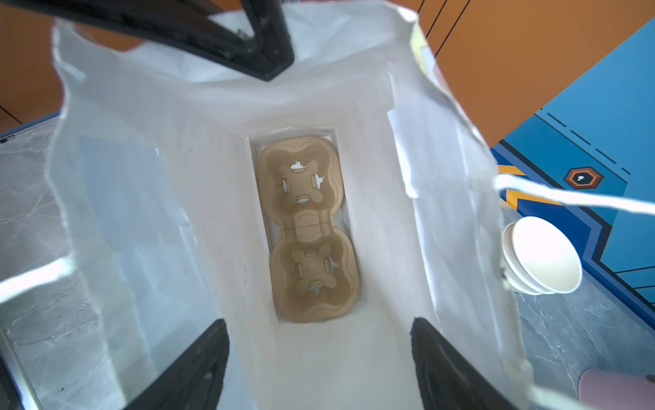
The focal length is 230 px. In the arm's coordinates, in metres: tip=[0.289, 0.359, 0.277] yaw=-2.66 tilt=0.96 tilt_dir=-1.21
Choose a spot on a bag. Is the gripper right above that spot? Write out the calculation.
Bag: at (412, 158)
Spot straight below the gripper: (289, 331)
Gap right in the image ≈ 0.038 m
Gap up in the image ≈ 0.066 m
Image right, in the arm's axes = (cos(yaw), sin(yaw)) = (cos(-2.66), sin(-2.66)) = (-0.886, -0.463)
Image up, in the arm's axes = (-sin(yaw), cos(yaw)) = (0.463, -0.886)
Move = gap right × image right + gap up × image up = 0.038 × (-0.886, -0.463) + 0.066 × (0.463, -0.886) = (-0.003, -0.076) m
Goal = tip + move = (0.289, 0.359) + (-0.003, -0.076) = (0.286, 0.283) m
Length of the move = √((-0.003)² + (-0.076)²) = 0.076 m
Lined up (within 0.02 m)? 0.076 ≥ 0.02, so no
